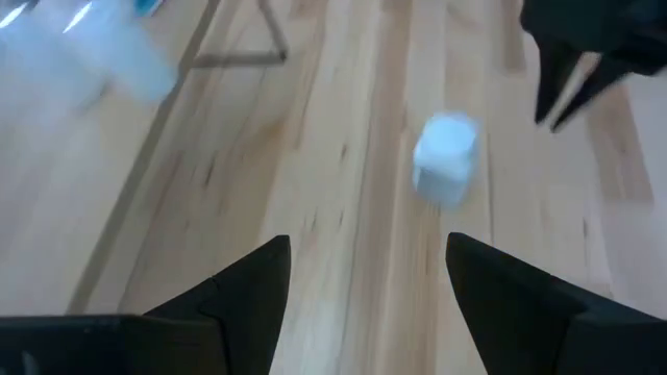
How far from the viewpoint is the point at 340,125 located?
1.251 ft

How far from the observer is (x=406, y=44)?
1.366 ft

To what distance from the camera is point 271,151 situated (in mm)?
383

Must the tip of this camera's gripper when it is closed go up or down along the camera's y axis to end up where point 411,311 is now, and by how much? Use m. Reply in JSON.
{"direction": "down", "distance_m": 0.083}

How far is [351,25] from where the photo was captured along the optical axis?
450mm

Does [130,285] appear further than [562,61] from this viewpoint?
Yes

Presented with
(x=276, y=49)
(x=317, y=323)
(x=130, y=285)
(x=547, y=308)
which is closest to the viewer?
(x=547, y=308)

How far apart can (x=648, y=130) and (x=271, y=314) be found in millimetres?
393

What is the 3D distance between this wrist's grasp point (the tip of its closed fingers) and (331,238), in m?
0.218

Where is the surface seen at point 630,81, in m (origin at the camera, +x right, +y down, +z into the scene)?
(0.297, -0.111, 0.339)

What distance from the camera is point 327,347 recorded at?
0.284m

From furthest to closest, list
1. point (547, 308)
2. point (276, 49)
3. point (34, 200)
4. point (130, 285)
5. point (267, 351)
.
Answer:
point (276, 49) > point (130, 285) > point (34, 200) > point (267, 351) > point (547, 308)

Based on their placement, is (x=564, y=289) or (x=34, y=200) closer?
(x=564, y=289)

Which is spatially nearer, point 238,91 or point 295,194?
point 295,194

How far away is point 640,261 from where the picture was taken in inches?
10.55

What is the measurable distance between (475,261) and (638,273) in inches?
10.82

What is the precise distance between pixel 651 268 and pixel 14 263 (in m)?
0.445

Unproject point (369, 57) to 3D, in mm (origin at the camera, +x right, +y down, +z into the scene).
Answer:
(41, -165, 419)

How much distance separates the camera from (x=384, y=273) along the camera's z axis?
0.302m

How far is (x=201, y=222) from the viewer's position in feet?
1.178

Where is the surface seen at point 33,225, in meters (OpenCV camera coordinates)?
(-0.189, 0.022, 0.208)

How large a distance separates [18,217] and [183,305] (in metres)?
0.231

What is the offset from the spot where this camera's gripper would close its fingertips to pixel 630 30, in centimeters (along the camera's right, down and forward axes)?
(14.4, -10.3, 6.7)

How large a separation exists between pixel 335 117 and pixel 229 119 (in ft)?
0.438

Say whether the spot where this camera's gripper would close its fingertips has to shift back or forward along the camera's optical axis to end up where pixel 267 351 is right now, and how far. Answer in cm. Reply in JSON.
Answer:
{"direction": "back", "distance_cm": 2.6}

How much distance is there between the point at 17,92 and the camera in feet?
0.885

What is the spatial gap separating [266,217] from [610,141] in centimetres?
34.1
